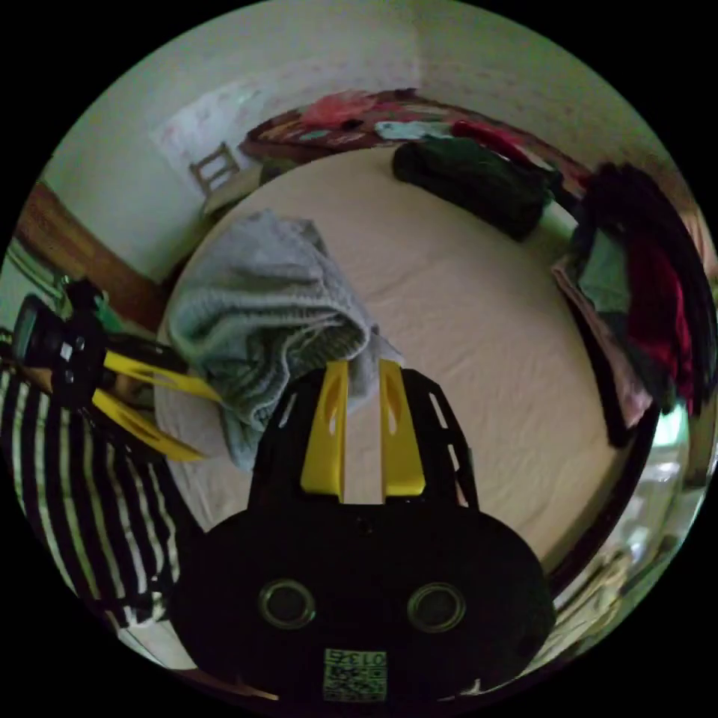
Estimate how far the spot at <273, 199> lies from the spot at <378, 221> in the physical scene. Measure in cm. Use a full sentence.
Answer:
Between the spot at <378, 221> and the spot at <273, 199>, the distance is 35.8 centimetres.
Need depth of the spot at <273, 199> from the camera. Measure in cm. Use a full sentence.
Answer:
Seen from the camera, the spot at <273, 199> lies at a depth of 47.9 centimetres.
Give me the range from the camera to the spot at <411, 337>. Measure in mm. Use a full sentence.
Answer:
The spot at <411, 337> appears at a camera distance of 324 millimetres.
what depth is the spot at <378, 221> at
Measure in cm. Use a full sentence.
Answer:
In this image, the depth of the spot at <378, 221> is roughly 40.0 centimetres.
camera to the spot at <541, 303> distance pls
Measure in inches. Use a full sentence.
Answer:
The spot at <541, 303> sits 12.2 inches from the camera.
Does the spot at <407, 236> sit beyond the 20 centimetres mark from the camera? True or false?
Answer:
True.
